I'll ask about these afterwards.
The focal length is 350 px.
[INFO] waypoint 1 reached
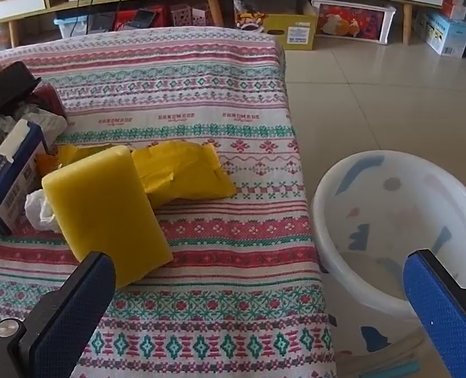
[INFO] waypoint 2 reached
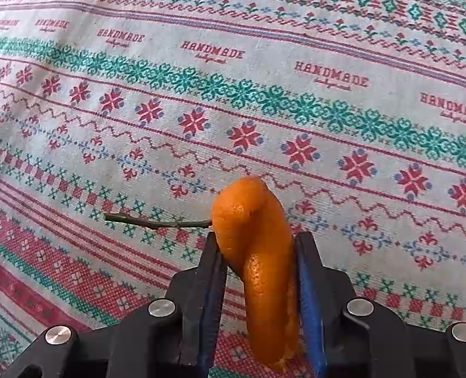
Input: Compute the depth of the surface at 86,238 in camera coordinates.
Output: Roughly 6.5 inches.
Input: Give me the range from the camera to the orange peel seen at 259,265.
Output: Roughly 3.9 inches.
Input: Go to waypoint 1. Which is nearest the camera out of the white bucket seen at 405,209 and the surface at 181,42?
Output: The white bucket seen at 405,209.
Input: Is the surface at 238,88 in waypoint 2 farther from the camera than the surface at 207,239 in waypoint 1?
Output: No.
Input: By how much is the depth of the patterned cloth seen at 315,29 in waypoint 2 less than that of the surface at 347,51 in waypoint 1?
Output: 36.8 inches.
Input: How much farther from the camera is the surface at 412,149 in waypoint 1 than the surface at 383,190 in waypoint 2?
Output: 25.0 inches.
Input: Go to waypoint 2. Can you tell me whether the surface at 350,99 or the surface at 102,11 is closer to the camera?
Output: The surface at 350,99.
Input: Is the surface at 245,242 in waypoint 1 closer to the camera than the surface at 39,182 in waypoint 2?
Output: No.
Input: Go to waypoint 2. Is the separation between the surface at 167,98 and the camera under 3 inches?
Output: No.
